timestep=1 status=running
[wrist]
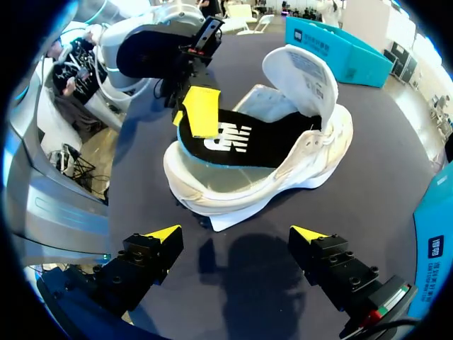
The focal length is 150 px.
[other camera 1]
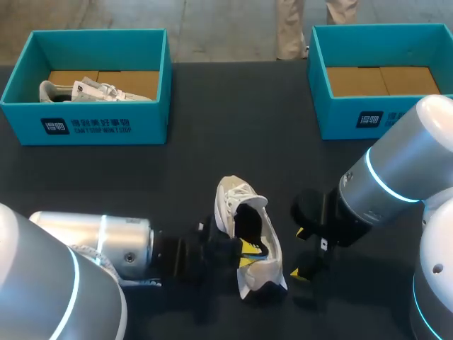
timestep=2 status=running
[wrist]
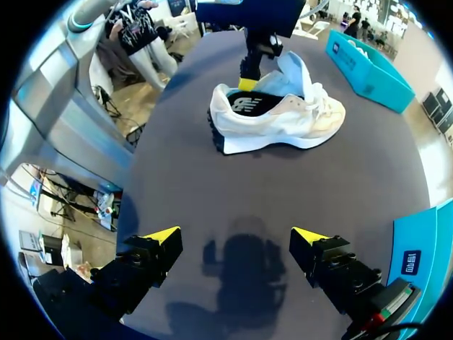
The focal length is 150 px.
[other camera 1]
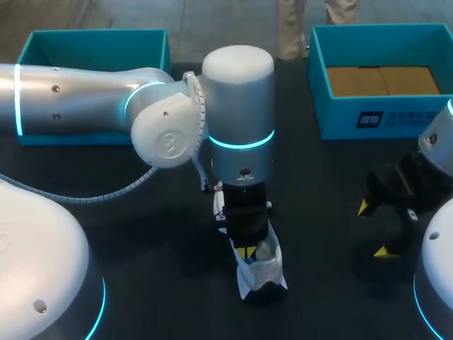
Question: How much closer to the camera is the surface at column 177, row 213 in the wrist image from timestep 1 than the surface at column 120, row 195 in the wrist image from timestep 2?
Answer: 0.576 meters

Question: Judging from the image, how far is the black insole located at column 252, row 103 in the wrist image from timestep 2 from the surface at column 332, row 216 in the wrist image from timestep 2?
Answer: 0.247 meters

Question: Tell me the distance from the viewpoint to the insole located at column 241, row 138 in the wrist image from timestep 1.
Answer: 0.130 meters

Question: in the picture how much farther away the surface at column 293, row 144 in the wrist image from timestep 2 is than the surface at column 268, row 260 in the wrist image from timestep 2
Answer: 0.060 meters

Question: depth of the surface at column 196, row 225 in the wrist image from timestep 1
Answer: 0.197 meters

